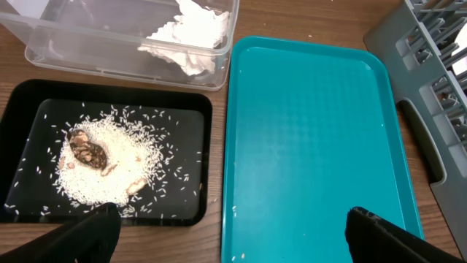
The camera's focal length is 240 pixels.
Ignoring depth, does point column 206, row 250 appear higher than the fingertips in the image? No.
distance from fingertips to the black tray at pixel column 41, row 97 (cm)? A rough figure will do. The straight-line distance between the gripper tips and the black tray at pixel column 41, row 97 is 39 centimeters.
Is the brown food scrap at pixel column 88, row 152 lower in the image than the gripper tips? No.
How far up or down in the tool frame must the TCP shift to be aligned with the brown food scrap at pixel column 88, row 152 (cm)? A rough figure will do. The gripper's vertical error to the brown food scrap at pixel column 88, row 152, expressed in its own frame, is 9 centimeters down.
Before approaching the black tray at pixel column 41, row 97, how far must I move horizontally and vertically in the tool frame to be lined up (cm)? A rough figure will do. The alignment correction needed for the black tray at pixel column 41, row 97 in the gripper frame is 28 centimeters to the left and 3 centimeters down.
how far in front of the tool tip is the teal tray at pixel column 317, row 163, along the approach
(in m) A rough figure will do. Along the gripper's pointing direction, the teal tray at pixel column 317, row 163 lies ahead of the fingertips by 0.25 meters.
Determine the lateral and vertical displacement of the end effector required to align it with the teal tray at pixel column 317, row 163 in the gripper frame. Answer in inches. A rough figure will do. To center the teal tray at pixel column 317, row 163 on the tool axis, the gripper moves 5 inches to the right and 6 inches down.
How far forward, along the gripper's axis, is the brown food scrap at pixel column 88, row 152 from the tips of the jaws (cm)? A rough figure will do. In the pointing direction, the distance still to close between the jaws and the brown food scrap at pixel column 88, row 152 is 20 centimeters.
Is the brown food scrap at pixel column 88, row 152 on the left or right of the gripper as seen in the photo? For alignment with the brown food scrap at pixel column 88, row 152, the direction of travel is left.
